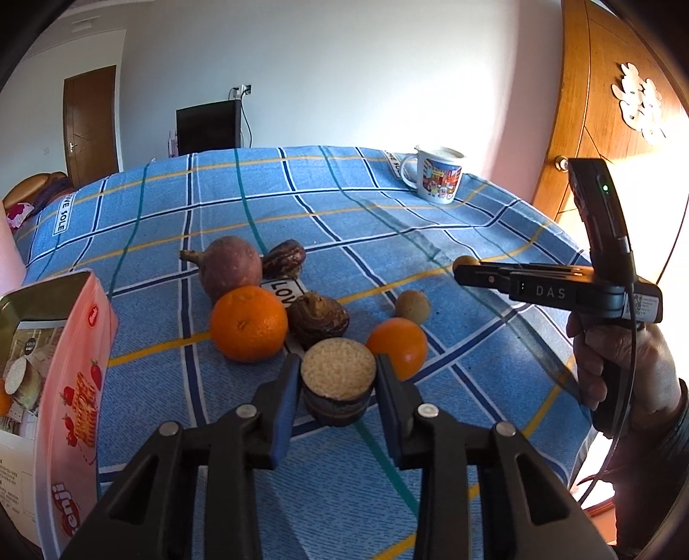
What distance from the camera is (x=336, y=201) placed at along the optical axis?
1.186 ft

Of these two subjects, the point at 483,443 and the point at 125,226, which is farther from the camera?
the point at 125,226

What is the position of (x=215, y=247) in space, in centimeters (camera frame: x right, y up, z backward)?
(-8.0, 3.2, -16.0)

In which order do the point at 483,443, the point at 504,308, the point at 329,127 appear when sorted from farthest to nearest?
the point at 329,127 → the point at 504,308 → the point at 483,443

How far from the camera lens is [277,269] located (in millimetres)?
194

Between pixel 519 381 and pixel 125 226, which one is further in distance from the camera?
pixel 125 226

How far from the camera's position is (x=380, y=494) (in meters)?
0.096

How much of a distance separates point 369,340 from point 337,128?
134.7cm

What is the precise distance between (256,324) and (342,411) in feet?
0.204

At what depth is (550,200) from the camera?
0.718m

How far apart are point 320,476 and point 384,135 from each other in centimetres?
131.1

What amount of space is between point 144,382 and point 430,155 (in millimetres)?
476

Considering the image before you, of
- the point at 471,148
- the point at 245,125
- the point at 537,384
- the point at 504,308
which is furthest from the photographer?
the point at 245,125

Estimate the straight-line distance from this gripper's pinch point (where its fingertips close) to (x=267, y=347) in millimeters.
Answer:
38

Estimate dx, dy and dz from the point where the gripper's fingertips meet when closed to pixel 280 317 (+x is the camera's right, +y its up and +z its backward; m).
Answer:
(-0.031, 0.022, -0.013)

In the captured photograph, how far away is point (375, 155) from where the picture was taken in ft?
1.536

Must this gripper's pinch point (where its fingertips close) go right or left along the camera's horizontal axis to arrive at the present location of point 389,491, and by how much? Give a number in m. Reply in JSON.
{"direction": "right", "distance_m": 0.025}

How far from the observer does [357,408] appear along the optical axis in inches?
4.22

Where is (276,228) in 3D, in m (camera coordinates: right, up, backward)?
(-0.067, 0.073, -0.282)

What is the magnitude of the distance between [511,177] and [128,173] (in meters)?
1.238

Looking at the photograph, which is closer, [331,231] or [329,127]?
[331,231]

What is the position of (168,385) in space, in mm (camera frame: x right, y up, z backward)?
(-97, -52, -122)

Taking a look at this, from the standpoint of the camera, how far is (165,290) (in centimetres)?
18.3

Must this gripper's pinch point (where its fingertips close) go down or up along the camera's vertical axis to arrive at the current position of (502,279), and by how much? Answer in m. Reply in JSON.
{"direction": "up", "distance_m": 0.046}

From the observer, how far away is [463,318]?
197mm

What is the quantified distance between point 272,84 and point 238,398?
1.683m

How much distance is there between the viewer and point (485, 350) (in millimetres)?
171
